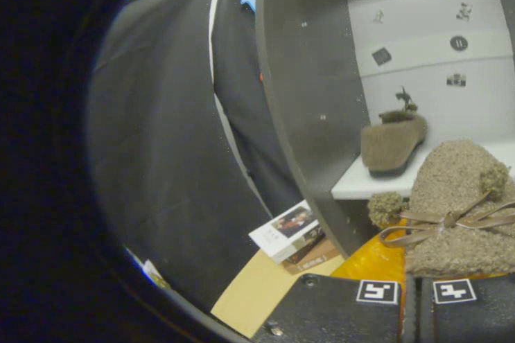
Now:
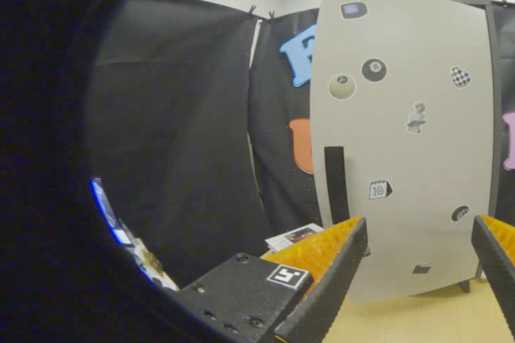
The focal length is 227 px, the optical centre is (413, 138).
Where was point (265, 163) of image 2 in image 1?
[245, 133]
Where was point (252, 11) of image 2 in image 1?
out of view
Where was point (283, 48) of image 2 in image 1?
[243, 0]
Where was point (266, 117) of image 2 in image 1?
[235, 78]
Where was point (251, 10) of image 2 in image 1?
out of view
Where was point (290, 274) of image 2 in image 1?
on the gripper
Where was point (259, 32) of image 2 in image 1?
out of view
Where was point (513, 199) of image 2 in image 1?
out of view
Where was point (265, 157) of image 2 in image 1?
[243, 127]
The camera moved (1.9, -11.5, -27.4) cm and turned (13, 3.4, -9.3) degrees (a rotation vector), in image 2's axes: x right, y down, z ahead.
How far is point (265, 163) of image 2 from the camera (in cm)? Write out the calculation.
In image 1: (245, 133)
Lens distortion: too large to triangulate
Estimated depth ≈ 97.8 cm
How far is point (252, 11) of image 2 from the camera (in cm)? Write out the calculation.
In image 1: out of view, so can't triangulate
Estimated depth ≈ 83.9 cm
